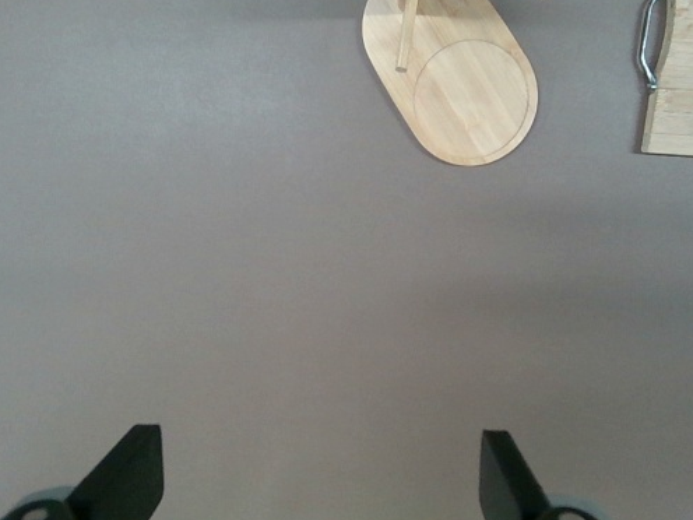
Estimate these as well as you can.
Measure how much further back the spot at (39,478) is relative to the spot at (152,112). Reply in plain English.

10.7 cm, approximately.

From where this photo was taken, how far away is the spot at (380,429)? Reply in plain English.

Looks like 65.7 cm.

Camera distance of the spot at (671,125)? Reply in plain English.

54.8 cm from the camera.

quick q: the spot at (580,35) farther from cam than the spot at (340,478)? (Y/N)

N

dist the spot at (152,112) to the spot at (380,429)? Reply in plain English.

Roughly 45.0 cm in a straight line.

